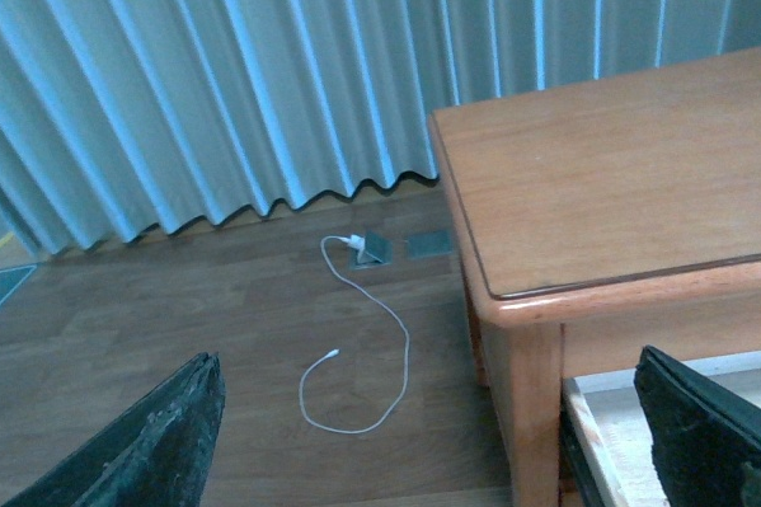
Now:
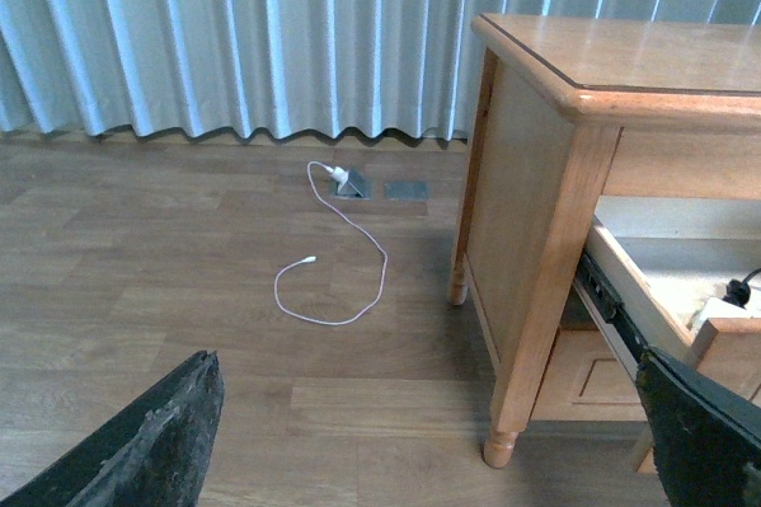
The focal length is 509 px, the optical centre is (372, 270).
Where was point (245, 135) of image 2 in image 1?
[264, 212]
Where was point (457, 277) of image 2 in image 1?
[478, 362]
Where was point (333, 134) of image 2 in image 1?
[347, 193]
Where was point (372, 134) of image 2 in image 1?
[387, 184]
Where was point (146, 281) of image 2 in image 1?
hidden
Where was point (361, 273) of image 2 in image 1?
[385, 361]
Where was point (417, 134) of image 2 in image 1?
[432, 174]
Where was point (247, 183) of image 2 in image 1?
[269, 268]
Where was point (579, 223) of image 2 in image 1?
[546, 405]
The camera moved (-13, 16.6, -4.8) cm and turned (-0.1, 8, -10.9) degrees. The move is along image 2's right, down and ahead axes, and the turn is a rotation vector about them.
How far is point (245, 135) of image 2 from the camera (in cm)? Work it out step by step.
Match in image 1: (264, 212)
Lens distortion: small
Corrected for the turn = (264, 212) rotated by (0.1, -8, 10.9) degrees = (201, 182)
Parallax in y = 182 - 135 = 47 px
Pixels from centre = 182 - 270 = -88 px
Depth = (focal length * move down - pixels from centre * move ahead) / parallax = (509 * 16.6 - (-88) * (-4.8)) / 47 = (8449.4 - 422.4) / 47 = 8027 / 47 = 170.8 cm
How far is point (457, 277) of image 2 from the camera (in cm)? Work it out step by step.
Match in image 1: (478, 362)
Lens distortion: small
Corrected for the turn = (478, 362) rotated by (0.1, -8, 10.9) degrees = (387, 371)
Parallax in y = 371 - 277 = 94 px
Pixels from centre = 371 - 270 = 101 px
Depth = (focal length * move down - pixels from centre * move ahead) / parallax = (509 * 16.6 - 101 * (-4.8)) / 94 = (8449.4 - (-484.8)) / 94 = 8934.2 / 94 = 95.0 cm
